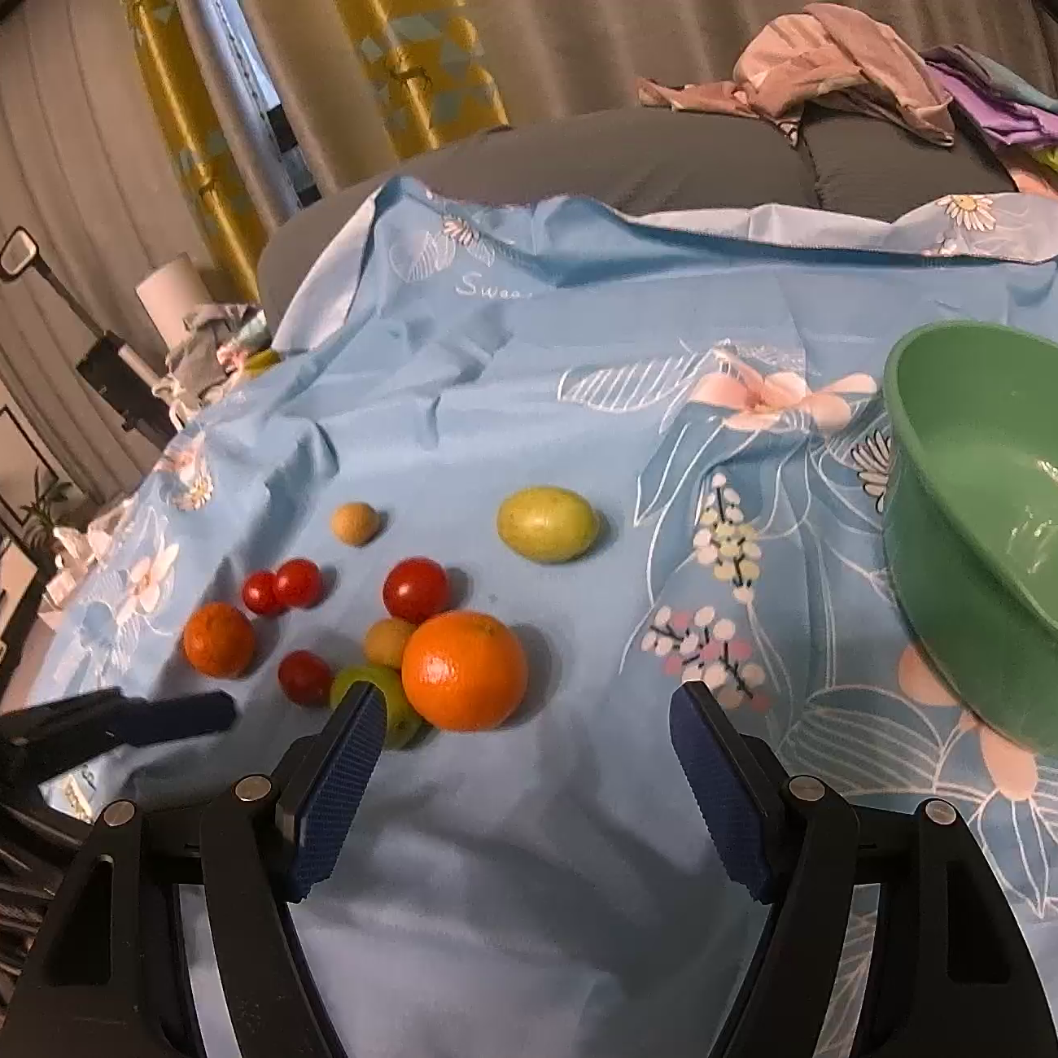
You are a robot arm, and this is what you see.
Assuming the blue floral cloth at (528,890) stays put, should the bright orange mandarin at (465,666) be carried down or up in the picture to reach it? -> down
Considering the gripper fingers open to 0.089 metres, is the bright orange mandarin at (465,666) too wide to fit between them? True or false? -> false
Judging by depth from the camera, is the tomato at (415,592) closer or farther than the blue floral cloth at (528,890)? -> farther
Judging by the image, which way, down or up, should the tomato at (415,592) go to reach the blue floral cloth at (528,890)? -> down
